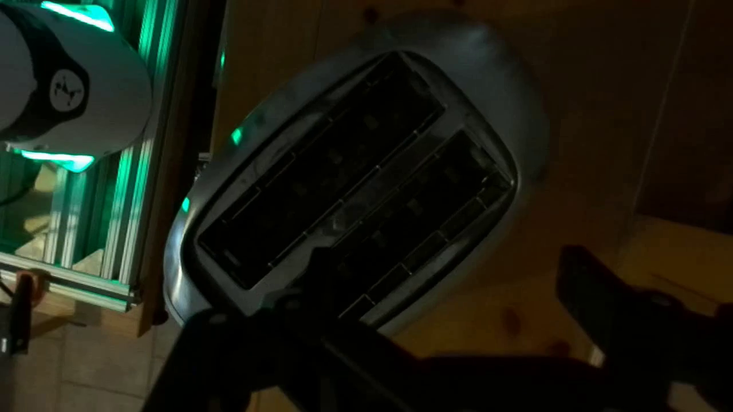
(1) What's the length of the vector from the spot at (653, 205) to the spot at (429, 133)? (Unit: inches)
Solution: My estimate is 10.9in.
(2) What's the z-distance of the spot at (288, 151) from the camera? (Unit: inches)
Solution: It's 8.2in away.
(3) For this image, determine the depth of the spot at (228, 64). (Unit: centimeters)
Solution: Depth: 37.2cm.
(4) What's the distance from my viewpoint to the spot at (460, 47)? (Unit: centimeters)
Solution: Roughly 19.3cm from the viewpoint.
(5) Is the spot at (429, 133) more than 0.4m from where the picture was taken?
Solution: no
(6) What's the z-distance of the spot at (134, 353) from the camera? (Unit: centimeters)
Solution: Close to 123.7cm.
